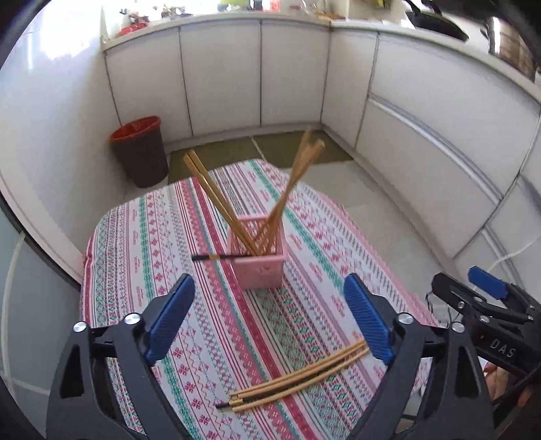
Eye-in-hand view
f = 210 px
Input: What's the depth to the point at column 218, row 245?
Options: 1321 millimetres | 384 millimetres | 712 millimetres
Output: 384 millimetres
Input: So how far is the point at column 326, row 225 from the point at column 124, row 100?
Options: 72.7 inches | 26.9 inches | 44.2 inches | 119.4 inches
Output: 44.2 inches
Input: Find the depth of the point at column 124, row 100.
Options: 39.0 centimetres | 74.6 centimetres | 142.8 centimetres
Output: 74.6 centimetres
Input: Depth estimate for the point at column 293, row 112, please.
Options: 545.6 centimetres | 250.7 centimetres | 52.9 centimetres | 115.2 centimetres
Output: 115.2 centimetres
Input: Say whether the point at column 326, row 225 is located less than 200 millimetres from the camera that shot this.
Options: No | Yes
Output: No
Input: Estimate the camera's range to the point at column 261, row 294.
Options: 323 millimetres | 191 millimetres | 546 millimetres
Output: 323 millimetres
